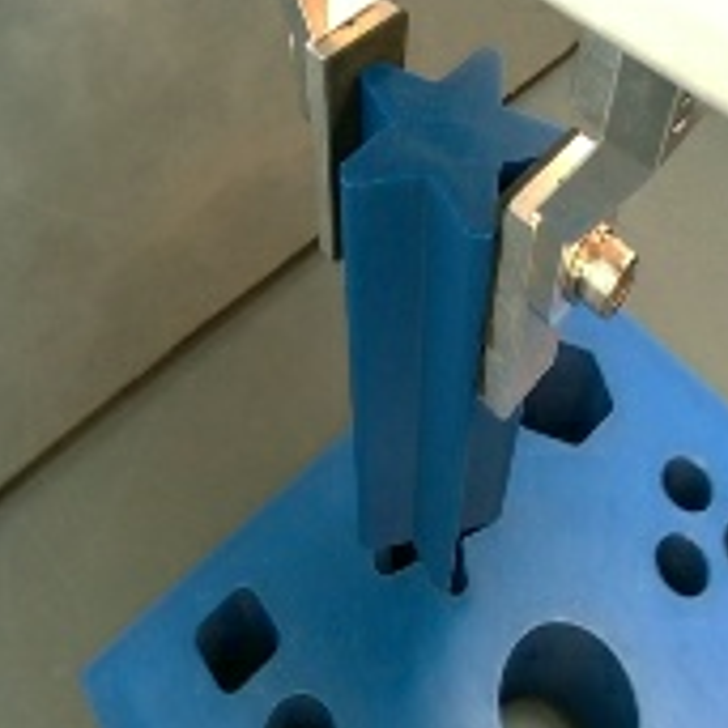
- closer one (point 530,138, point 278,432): point 530,138
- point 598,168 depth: 10.6 centimeters
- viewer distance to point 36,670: 26.2 centimeters
